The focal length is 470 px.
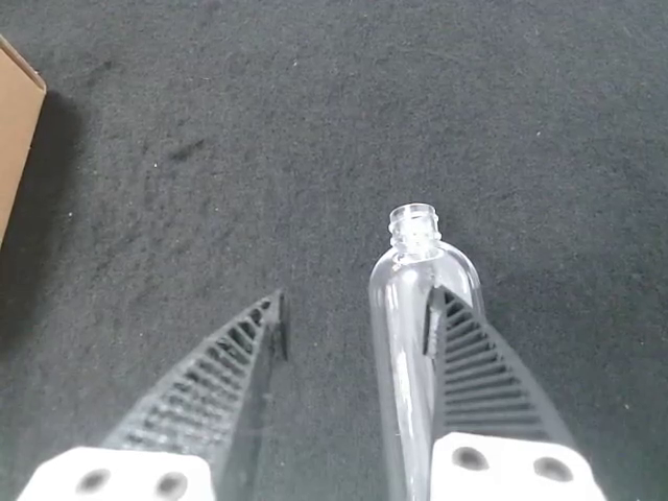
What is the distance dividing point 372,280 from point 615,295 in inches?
3.88

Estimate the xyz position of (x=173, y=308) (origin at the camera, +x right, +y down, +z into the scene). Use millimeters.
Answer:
(-69, 28, 210)

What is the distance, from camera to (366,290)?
20.3 centimetres

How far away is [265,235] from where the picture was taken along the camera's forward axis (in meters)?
0.217

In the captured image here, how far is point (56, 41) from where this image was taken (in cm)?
27.0

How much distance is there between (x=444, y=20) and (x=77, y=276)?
22.2cm

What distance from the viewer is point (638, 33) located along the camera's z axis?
233 millimetres

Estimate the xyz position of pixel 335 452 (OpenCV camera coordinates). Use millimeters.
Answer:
(3, 80, 184)

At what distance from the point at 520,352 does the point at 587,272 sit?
1.76 inches

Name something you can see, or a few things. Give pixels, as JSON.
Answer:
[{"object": "cardboard box", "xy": [12, 136]}, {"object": "uncapped bottle", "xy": [407, 334]}]

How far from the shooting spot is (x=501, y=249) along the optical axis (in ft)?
0.669

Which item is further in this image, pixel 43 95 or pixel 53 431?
pixel 43 95

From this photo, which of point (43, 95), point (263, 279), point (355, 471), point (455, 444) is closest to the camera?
point (455, 444)

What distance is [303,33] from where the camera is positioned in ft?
0.835

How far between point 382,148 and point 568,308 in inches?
4.20

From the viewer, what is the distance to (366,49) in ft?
0.811

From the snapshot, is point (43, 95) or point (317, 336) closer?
point (317, 336)

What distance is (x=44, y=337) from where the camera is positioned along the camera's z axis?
0.211 m
